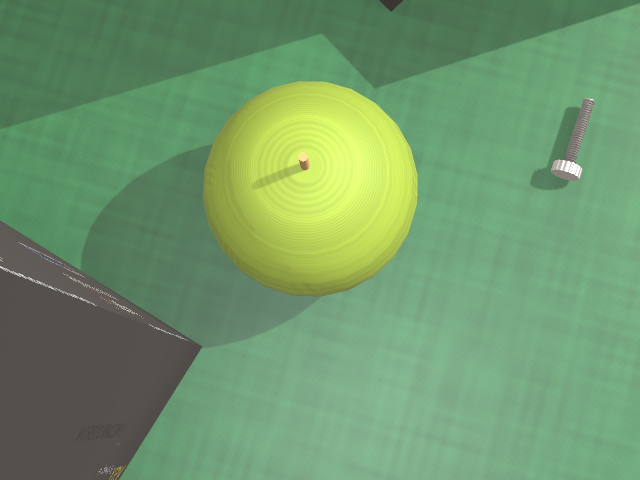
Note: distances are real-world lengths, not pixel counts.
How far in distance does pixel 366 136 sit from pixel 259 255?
4.5 centimetres

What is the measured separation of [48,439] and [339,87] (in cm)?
13.5

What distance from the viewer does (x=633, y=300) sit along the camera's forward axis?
0.326 metres

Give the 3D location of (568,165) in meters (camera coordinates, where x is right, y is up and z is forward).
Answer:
(0.081, 0.024, 0.325)

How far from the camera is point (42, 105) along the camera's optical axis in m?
0.345

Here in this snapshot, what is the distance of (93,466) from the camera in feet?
0.904

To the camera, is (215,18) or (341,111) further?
(215,18)

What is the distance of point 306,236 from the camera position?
277mm

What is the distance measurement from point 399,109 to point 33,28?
131mm

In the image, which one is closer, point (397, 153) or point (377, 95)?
point (397, 153)

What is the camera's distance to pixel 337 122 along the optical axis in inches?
11.05

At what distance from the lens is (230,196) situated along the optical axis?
0.928ft

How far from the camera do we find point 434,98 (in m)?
0.340

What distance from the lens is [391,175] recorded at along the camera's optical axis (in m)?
0.284

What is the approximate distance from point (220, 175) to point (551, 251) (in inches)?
4.55

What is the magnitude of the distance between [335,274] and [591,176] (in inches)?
4.04

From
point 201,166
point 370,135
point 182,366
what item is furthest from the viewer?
point 201,166

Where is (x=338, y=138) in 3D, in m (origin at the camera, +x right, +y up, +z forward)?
(0.005, 0.028, 0.278)

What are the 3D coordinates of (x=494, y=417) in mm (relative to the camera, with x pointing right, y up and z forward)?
(56, -57, 322)

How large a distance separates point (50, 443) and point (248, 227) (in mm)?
87

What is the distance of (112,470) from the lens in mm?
304

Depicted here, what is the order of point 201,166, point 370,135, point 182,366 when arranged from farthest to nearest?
point 201,166 > point 182,366 > point 370,135

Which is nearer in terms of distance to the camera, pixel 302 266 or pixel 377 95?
pixel 302 266
